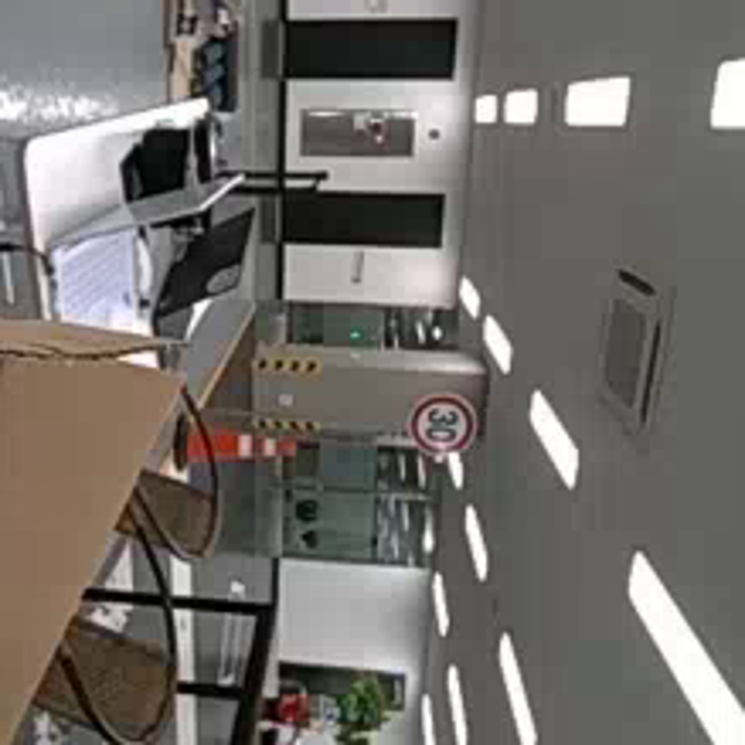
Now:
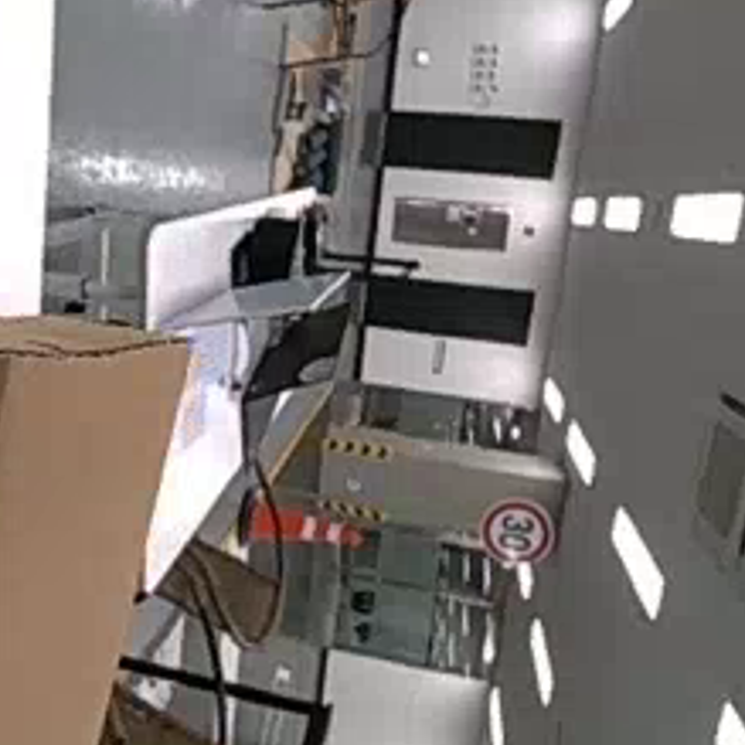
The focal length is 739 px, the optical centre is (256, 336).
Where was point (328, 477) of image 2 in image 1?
[260, 395]
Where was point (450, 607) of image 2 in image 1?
[391, 505]
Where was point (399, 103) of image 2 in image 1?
[295, 12]
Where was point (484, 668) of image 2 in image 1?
[426, 557]
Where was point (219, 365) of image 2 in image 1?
[120, 282]
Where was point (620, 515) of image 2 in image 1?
[536, 397]
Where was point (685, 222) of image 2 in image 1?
[578, 110]
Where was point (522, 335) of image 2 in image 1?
[436, 237]
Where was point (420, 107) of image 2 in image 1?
[316, 14]
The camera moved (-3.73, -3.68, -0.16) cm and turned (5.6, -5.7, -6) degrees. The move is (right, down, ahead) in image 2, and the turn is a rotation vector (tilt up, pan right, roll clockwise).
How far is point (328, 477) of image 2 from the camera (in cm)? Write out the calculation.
Same point in image 1: (260, 395)
Lens distortion: small
With the camera's turn undone = (260, 395) rotated by (-5.6, 5.7, 6) degrees = (324, 473)
Disparity in x = 324 − 328 = -4 px, too small to triangulate
Depth ≈ 846.2 cm
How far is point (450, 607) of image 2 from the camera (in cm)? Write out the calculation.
Same point in image 1: (391, 505)
Lens distortion: small
With the camera's turn undone = (391, 505) rotated by (-5.6, 5.7, 6) degrees = (450, 606)
Disparity in y = 606 − 607 = -1 px, too small to triangulate
Depth ≈ 1145.5 cm
